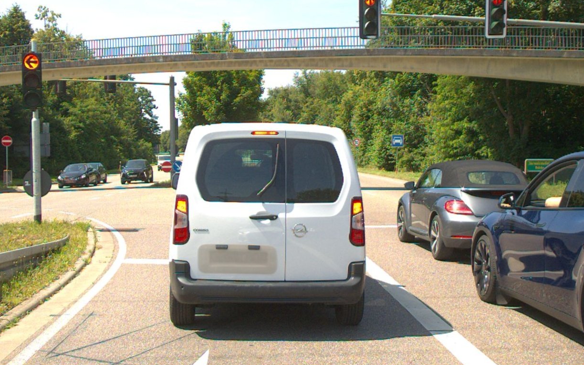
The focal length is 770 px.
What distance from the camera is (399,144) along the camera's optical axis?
5619 centimetres

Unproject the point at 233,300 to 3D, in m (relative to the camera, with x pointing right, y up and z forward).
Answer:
(-0.50, -0.94, 6.50)

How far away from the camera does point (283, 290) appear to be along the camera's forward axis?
6.52m

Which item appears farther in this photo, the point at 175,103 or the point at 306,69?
the point at 175,103

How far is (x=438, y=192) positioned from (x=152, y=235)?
580 cm

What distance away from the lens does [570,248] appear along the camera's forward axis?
6416 mm

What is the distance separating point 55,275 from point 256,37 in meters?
28.6

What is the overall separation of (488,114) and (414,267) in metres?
31.9

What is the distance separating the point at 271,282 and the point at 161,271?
13.8 ft

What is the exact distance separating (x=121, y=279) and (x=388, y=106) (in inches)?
1990

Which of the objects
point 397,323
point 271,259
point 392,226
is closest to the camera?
point 271,259

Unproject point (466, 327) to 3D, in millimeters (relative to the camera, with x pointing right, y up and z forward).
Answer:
(1582, -1250, 7096)

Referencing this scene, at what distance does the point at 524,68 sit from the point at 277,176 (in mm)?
30495

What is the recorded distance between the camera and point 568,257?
257 inches

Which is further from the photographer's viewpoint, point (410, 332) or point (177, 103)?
point (177, 103)

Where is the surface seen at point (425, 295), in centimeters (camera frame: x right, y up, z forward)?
(151, -122, 882)

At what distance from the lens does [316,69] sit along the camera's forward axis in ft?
125

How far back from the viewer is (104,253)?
12383 millimetres

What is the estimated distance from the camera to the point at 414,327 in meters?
7.08

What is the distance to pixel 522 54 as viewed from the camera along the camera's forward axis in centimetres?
3398

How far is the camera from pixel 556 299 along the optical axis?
25.6ft

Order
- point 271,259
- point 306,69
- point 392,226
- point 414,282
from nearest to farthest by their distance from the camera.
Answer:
point 271,259
point 414,282
point 392,226
point 306,69
